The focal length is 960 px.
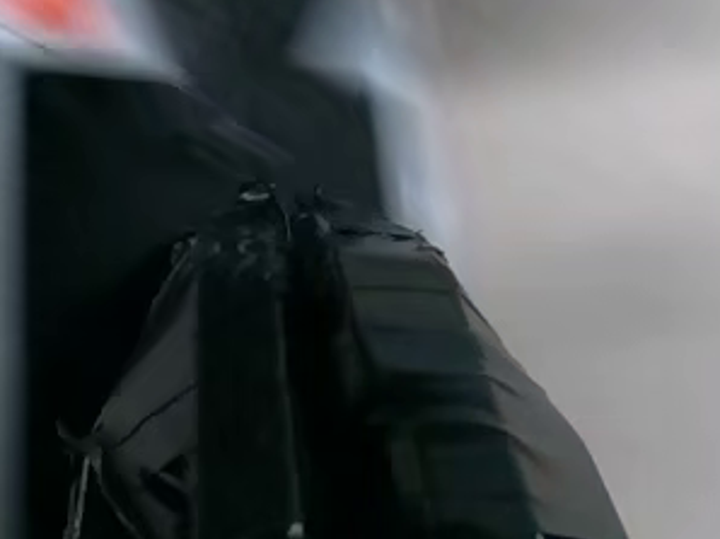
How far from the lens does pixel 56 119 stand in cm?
9.6

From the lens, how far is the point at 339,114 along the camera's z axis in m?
0.110

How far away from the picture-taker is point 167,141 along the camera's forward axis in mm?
99

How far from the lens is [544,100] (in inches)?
5.07

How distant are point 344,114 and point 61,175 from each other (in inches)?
1.33

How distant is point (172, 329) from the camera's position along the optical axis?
7.0 centimetres

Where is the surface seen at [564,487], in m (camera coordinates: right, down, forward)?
(0.013, 0.014, 0.066)

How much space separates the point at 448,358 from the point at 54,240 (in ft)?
0.151

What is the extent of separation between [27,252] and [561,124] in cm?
7.2

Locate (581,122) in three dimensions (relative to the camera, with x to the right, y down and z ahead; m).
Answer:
(0.029, -0.020, 0.132)

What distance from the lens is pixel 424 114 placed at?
0.118 m

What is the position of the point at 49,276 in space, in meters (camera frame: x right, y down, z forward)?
(-0.032, 0.001, 0.095)

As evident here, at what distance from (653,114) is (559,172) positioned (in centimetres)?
2.0

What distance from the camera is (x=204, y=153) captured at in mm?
100

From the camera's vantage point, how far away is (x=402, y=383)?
66mm

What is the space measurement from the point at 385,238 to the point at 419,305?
10mm

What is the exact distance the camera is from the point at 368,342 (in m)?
0.069
